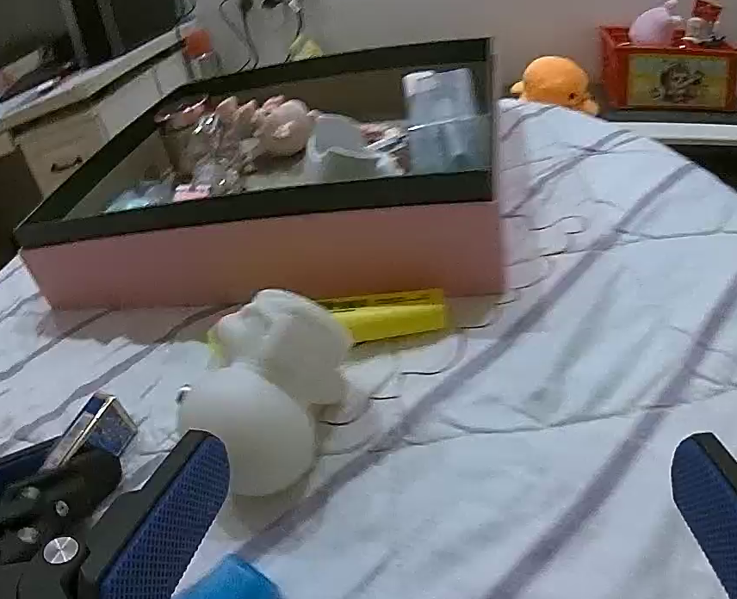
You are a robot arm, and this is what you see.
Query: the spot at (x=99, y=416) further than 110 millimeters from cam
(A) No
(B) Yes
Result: B
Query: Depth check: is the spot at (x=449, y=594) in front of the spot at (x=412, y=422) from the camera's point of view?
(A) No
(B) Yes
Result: B
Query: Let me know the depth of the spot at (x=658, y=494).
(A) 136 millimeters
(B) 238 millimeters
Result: A
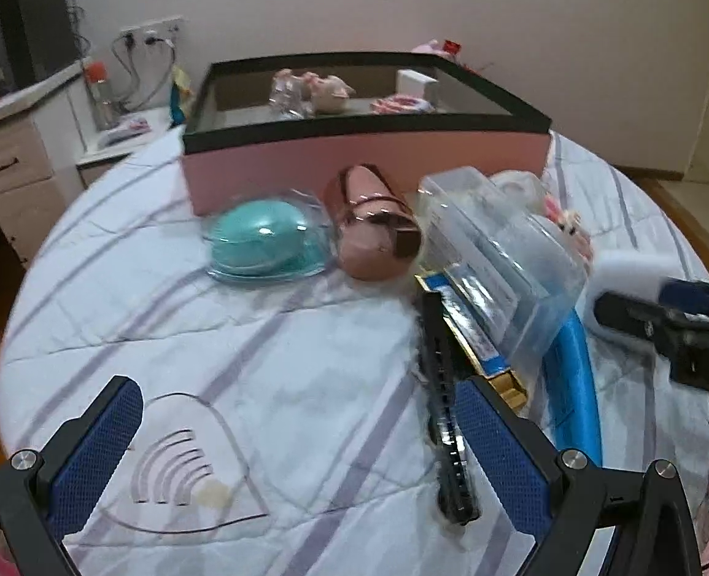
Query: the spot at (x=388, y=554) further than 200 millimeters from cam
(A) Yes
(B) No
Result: B
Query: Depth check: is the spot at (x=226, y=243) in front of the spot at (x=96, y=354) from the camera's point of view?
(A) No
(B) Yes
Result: A
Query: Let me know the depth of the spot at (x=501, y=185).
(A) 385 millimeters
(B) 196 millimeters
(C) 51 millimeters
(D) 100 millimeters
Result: B
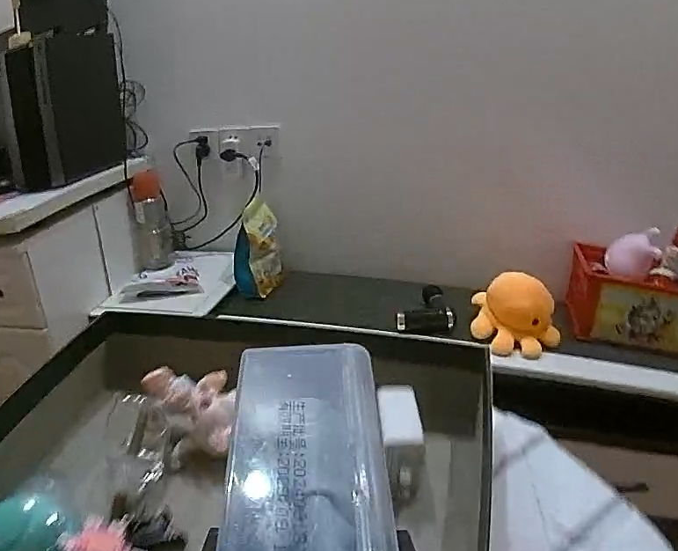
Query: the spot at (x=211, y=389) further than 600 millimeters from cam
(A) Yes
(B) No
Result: B
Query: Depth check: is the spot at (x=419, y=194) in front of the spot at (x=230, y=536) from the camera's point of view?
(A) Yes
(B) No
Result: B
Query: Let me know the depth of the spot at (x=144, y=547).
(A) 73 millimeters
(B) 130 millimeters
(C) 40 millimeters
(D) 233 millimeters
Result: D
